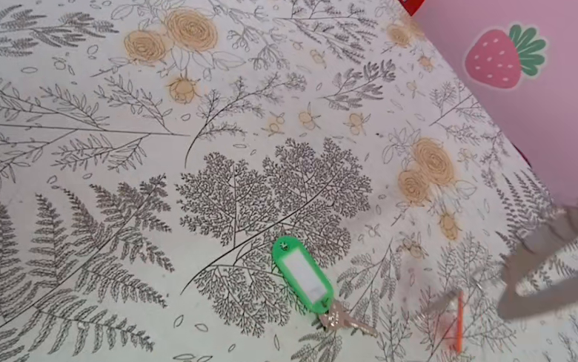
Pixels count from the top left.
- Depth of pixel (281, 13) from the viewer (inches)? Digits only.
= 16.6
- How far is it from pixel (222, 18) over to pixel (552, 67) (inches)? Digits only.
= 13.6
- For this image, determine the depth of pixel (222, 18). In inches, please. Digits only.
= 15.3
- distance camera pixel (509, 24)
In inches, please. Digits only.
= 20.0
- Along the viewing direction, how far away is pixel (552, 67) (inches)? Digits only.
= 19.3
